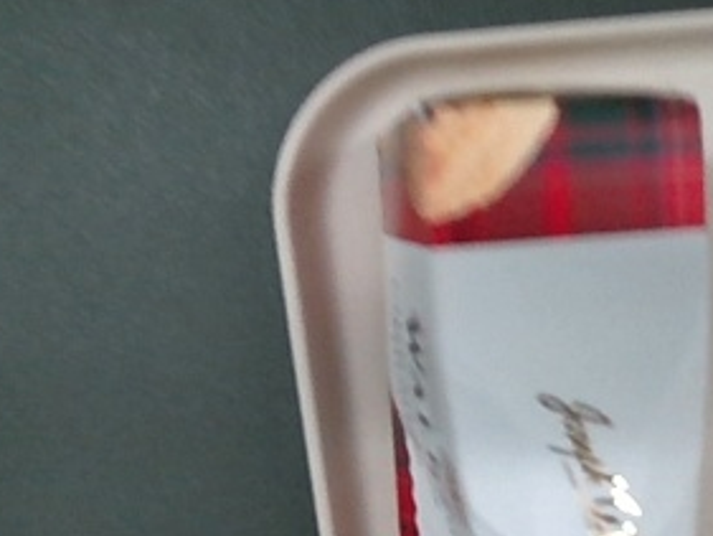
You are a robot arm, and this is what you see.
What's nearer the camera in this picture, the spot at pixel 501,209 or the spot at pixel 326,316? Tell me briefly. Going with the spot at pixel 501,209.
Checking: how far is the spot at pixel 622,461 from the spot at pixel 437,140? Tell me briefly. 5.0 cm
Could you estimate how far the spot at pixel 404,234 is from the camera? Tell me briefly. Close to 14.2 cm.
